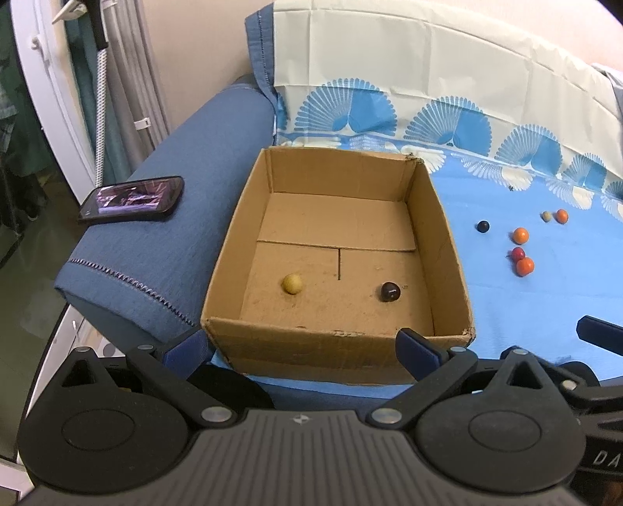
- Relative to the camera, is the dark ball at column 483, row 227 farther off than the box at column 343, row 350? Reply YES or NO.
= YES
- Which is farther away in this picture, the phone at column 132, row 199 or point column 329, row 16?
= point column 329, row 16
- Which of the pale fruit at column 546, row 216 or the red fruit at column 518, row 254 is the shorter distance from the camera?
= red fruit
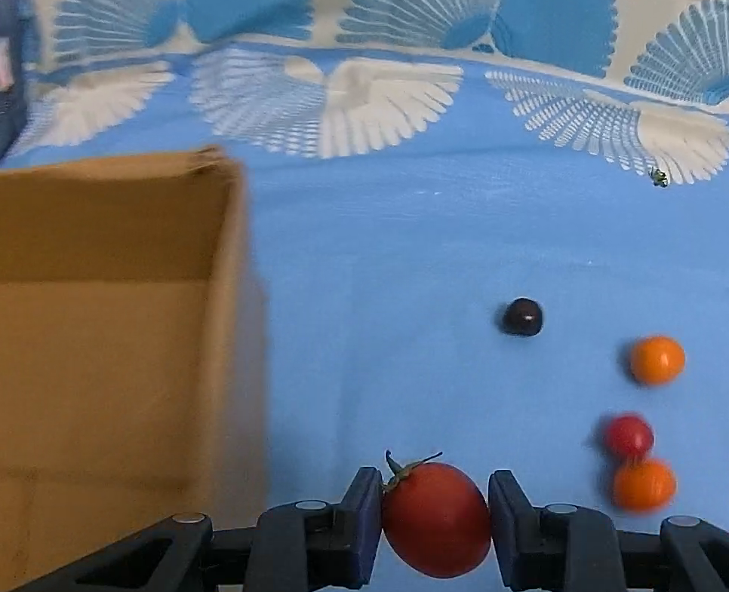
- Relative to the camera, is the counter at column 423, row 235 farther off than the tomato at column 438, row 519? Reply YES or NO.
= YES
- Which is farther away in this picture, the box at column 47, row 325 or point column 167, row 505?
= box at column 47, row 325
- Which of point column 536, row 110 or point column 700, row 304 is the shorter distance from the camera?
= point column 700, row 304
